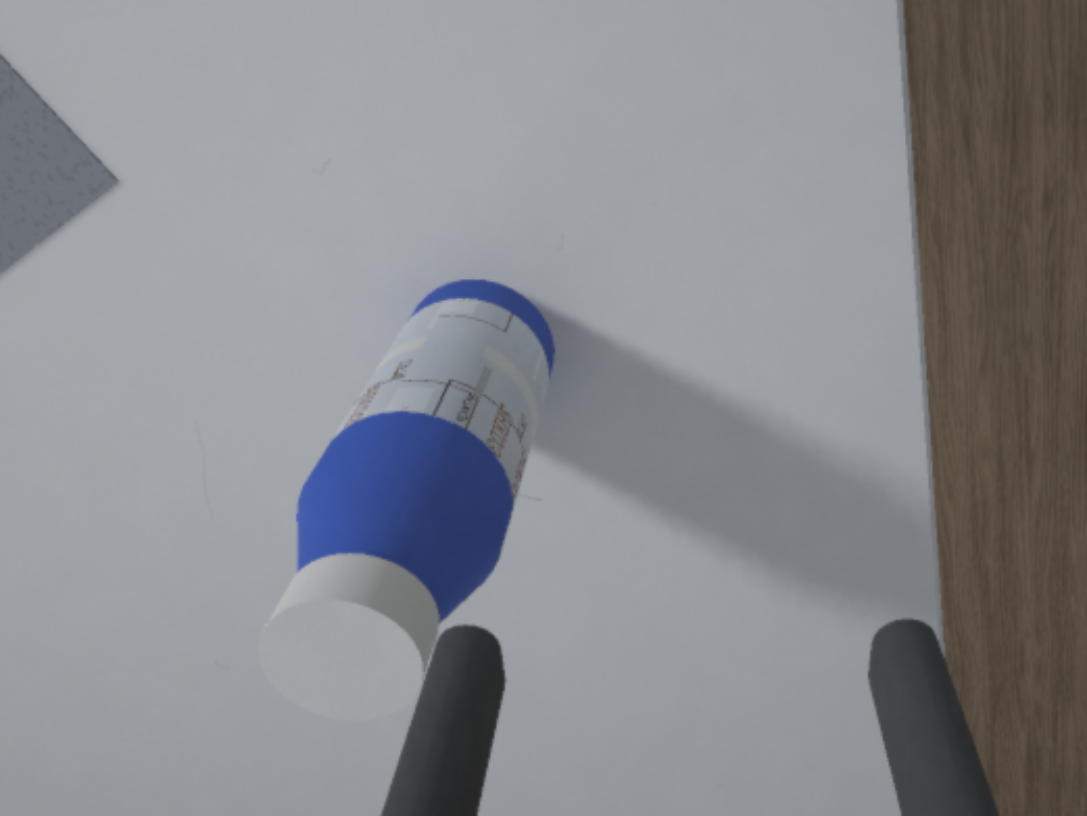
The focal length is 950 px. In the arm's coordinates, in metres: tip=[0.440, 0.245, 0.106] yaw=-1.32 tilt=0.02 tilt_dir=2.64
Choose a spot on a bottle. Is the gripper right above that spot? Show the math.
Bottle: pixel (409, 501)
Where the gripper would land: (687, 187)
Error right in the image ≈ -0.056 m
Error up in the image ≈ -0.034 m
Image right, in the arm's axes = (cos(yaw), sin(yaw)) = (cos(-1.32), sin(-1.32)) = (0.248, -0.969)
Image up, in the arm's axes = (-sin(yaw), cos(yaw)) = (0.969, 0.248)
Move = error right × image right + error up × image up = -0.056 × (0.248, -0.969) + (-0.034) × (0.969, 0.248) = (-0.047, 0.046) m
Goal = tip + move = (0.440, 0.245) + (-0.047, 0.046) = (0.393, 0.291) m
Length of the move = √((-0.047)² + 0.046²) = 0.066 m
Lined up (within 0.02 m)? 0.066 ≥ 0.02, so no
